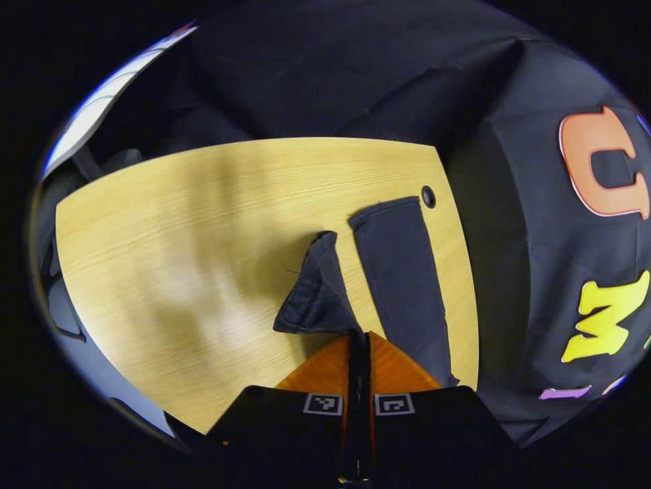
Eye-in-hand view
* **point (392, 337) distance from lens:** 31.0 cm.
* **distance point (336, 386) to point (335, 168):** 28.7 cm.
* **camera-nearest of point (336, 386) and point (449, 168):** Point (336, 386).
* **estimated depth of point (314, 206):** 26.4 cm.
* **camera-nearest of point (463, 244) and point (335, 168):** Point (335, 168).
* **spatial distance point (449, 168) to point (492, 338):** 64.4 cm.
